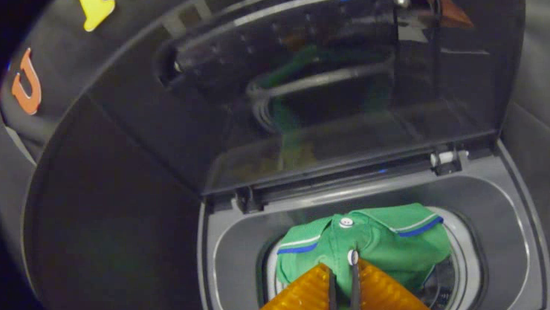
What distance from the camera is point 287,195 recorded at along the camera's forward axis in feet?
0.851

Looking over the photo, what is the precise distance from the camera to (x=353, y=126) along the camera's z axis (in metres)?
0.198

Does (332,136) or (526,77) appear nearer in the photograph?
(332,136)

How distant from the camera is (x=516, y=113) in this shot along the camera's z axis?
326 millimetres

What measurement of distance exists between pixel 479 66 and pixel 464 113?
0.057 metres

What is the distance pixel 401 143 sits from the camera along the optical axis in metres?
0.203

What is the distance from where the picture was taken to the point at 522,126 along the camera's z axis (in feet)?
1.028

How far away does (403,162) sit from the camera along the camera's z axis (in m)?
0.218

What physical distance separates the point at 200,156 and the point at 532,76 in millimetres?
606

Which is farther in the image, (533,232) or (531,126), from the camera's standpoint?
(531,126)

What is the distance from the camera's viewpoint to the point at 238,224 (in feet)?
0.847

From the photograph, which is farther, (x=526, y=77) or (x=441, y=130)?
(x=526, y=77)

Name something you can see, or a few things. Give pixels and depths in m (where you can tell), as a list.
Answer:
- lid (326,68)
- washing machine (519,247): 0.104 m
- green shirt (377,242)

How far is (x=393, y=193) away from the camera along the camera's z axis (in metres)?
0.210

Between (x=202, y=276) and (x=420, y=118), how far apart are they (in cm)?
30.7

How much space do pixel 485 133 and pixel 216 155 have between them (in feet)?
0.921

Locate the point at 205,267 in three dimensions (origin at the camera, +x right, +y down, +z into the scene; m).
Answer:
(-0.096, 0.150, 0.253)

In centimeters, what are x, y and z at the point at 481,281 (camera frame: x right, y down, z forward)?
(18.6, 14.3, 13.1)
